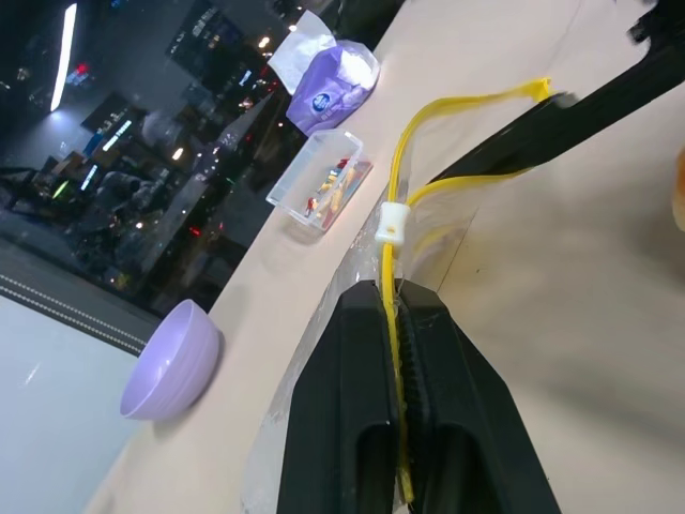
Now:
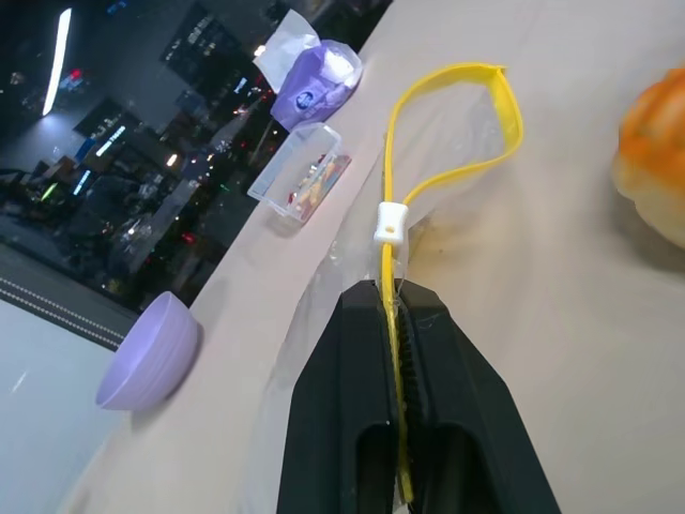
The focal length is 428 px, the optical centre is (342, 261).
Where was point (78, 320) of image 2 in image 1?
[95, 323]
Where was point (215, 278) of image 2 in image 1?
[233, 283]
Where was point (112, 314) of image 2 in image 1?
[127, 315]
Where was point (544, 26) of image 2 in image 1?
[578, 35]
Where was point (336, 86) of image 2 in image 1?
[353, 87]
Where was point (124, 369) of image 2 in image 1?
[149, 379]
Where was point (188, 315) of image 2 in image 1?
[210, 323]
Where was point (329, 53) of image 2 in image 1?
[345, 53]
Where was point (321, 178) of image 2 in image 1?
[342, 185]
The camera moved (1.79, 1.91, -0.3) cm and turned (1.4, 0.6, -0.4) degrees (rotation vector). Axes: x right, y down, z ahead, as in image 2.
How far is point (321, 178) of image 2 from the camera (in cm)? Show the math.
In image 1: (342, 185)
Lens distortion: small
Without the rotation = (342, 185) rotated by (-1.4, -0.6, 0.4) degrees = (338, 196)
Parallax in y = 196 − 178 = 18 px
Pixels from centre = 196 − 261 = -65 px
Depth = (focal length × move down − pixels from centre × move ahead) ÷ parallax = (428 × 1.91 − (-65) × (-0.3)) ÷ 18 = (817.48 − 19.5) ÷ 18 = 797.98 ÷ 18 = 44.3 cm
